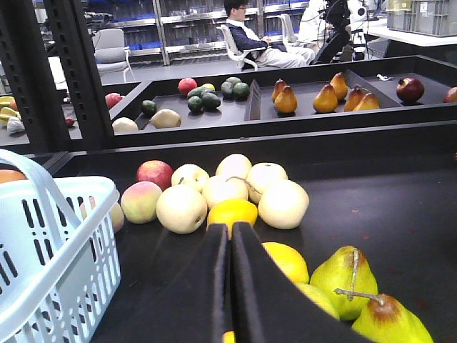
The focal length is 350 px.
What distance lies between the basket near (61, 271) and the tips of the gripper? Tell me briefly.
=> Looks like 268 mm.
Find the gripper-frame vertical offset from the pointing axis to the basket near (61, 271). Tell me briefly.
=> Move 142 mm down.
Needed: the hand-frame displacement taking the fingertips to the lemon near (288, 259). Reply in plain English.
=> 78 mm to the right, 200 mm down and 263 mm forward from the fingertips.
